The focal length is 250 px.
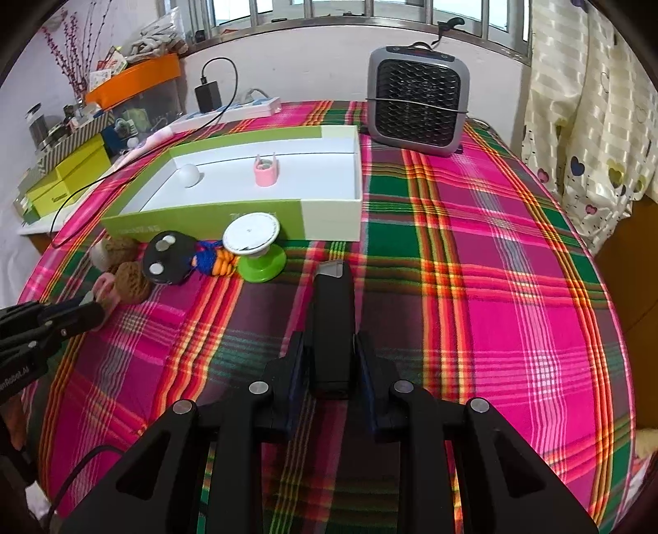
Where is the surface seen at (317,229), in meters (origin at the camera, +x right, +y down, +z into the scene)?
(-0.007, -0.031, 0.164)

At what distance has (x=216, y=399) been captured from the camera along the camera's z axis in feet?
0.359

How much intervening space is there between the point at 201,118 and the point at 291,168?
34.0 centimetres

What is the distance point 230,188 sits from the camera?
227 millimetres

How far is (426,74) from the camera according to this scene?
0.612ft

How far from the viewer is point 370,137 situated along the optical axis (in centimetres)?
29.1

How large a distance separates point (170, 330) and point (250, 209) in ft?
0.307

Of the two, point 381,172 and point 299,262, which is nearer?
point 299,262

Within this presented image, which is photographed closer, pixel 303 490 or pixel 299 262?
pixel 303 490

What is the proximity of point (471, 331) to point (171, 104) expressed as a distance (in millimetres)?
791

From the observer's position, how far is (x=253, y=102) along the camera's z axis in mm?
401

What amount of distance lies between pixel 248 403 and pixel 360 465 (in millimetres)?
65

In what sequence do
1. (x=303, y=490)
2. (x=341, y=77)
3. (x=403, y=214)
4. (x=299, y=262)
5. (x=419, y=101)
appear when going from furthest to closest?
1. (x=341, y=77)
2. (x=419, y=101)
3. (x=403, y=214)
4. (x=299, y=262)
5. (x=303, y=490)

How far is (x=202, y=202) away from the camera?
217 millimetres

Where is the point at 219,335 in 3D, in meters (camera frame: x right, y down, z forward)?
(-0.062, 0.034, 0.133)

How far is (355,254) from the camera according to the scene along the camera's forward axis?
166 mm

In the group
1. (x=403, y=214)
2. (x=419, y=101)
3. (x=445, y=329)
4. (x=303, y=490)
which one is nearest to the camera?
(x=303, y=490)

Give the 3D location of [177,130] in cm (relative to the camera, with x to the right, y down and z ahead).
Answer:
(-32.6, -31.5, 41.1)

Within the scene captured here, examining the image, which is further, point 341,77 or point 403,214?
point 341,77

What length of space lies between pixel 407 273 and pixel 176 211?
167 mm

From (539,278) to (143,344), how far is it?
288mm

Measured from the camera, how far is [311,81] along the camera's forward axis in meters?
0.478

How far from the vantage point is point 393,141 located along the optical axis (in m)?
0.260
